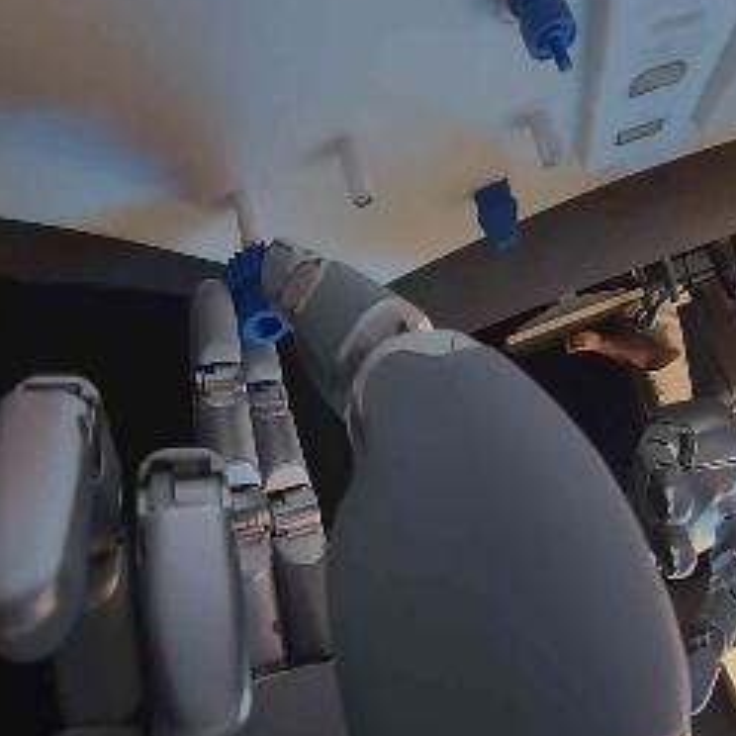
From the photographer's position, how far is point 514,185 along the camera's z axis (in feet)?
0.625

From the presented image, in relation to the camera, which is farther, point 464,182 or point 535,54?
point 464,182

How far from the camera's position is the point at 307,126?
113mm

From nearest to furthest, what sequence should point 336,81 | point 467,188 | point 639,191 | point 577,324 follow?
point 336,81 < point 467,188 < point 639,191 < point 577,324

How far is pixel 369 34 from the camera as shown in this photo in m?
0.088

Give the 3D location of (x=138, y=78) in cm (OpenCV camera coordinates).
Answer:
(-5.1, -5.4, 7.4)

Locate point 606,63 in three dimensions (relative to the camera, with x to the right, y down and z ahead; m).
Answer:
(0.075, -0.079, 0.102)

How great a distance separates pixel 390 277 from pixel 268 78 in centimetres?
18.1

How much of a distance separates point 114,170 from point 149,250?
0.150 ft

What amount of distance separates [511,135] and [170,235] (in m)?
0.134

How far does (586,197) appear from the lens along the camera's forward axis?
22.7 centimetres

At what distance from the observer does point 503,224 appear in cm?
18.0

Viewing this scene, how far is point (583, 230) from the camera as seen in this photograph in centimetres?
29.0

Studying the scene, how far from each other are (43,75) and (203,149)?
0.049 meters

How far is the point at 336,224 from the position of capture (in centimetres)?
17.6

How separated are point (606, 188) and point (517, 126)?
0.408ft

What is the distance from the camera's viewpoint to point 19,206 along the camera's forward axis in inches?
3.27

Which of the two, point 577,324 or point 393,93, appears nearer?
point 393,93

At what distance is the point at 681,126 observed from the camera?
14.7 cm

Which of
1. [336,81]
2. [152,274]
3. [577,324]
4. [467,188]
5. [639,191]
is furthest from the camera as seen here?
[577,324]

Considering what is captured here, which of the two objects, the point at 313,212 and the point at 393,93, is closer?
the point at 393,93

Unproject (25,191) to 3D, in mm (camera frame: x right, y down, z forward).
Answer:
(-91, -41, 81)

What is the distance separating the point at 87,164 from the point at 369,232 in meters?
0.132
